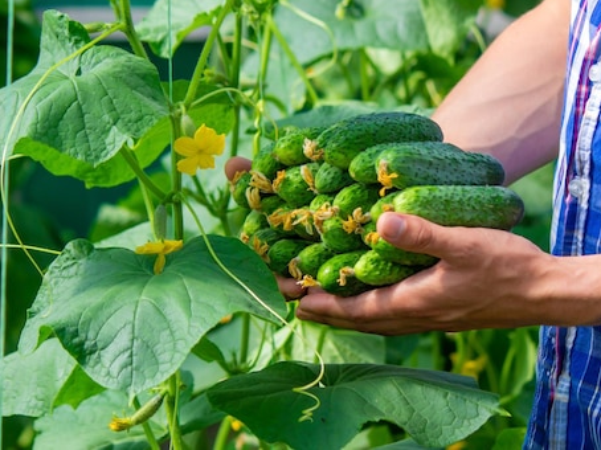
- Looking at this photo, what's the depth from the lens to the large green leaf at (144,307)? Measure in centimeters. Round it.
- 120 centimeters.
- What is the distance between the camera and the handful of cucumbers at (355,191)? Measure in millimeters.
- 1253 millimeters.
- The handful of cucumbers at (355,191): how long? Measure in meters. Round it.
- 0.18 meters.
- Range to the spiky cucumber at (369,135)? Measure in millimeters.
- 1278 millimeters.
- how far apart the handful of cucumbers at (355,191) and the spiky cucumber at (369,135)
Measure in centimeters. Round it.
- 5 centimeters.
